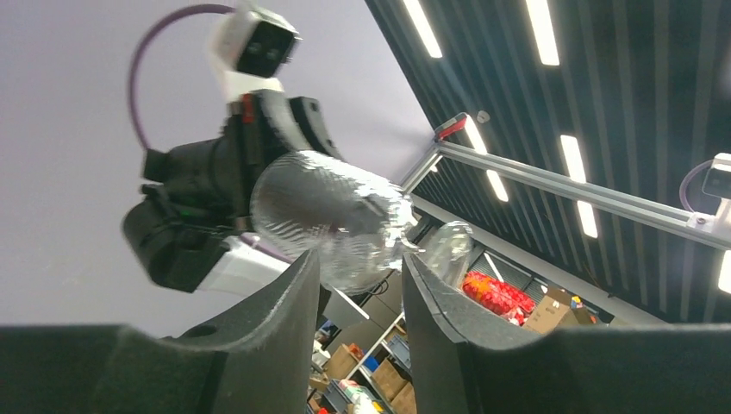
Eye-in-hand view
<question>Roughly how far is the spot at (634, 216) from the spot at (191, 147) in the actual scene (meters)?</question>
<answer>0.755 m</answer>
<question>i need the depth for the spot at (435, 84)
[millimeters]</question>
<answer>Its depth is about 3389 mm.</answer>
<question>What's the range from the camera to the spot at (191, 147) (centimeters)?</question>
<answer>Around 32.8 cm.</answer>
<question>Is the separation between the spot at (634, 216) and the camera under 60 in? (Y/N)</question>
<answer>Y</answer>
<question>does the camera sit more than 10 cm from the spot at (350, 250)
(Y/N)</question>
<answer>Y</answer>
